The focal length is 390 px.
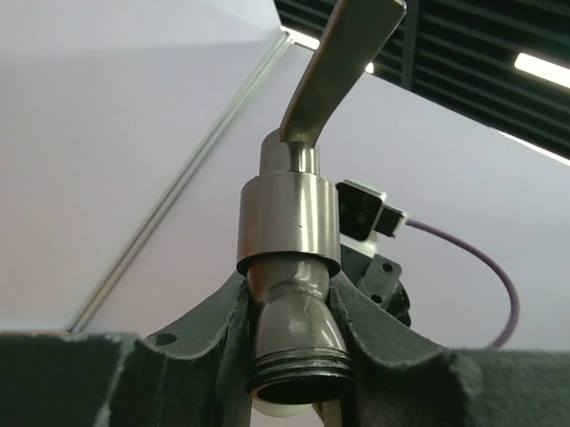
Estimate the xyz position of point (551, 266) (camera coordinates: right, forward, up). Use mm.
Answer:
(529, 746, -105)

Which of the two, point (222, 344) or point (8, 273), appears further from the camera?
point (8, 273)

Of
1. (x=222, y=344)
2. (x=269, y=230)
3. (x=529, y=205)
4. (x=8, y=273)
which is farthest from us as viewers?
(x=529, y=205)

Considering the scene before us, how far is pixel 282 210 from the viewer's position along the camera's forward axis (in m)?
0.105

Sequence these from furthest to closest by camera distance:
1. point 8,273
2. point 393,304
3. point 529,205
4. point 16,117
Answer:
point 529,205, point 8,273, point 16,117, point 393,304

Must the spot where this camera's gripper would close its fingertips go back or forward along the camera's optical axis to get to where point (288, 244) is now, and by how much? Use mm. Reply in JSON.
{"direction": "back", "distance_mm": 49}

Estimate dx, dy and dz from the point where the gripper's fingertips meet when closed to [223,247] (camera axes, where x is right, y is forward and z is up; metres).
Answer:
(-0.149, 0.771, -0.063)

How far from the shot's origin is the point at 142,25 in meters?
0.688

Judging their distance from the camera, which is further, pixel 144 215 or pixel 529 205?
pixel 144 215

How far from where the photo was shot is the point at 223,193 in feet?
3.149

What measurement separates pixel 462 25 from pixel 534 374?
187.8cm

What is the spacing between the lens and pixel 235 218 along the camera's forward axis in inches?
36.80

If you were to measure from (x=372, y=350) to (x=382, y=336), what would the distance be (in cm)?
1.0

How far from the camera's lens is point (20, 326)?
2.624 feet

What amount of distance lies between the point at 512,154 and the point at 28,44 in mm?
911

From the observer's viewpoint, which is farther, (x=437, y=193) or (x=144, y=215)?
(x=144, y=215)

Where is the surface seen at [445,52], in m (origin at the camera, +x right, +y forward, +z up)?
(0.751, 1.779, 0.751)

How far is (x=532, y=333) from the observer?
0.722m

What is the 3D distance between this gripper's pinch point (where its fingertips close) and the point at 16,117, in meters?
0.627

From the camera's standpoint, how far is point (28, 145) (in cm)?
62.6

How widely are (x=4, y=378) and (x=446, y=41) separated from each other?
1952 mm

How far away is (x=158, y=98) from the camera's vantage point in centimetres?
80.1

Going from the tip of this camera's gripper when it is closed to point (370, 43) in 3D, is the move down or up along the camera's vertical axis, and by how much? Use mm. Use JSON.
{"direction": "up", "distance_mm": 56}

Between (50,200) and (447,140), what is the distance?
2.714 feet

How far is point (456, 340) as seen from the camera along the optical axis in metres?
0.751

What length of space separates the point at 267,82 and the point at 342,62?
98.1cm

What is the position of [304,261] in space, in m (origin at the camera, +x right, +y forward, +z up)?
(0.005, 0.100, -0.013)
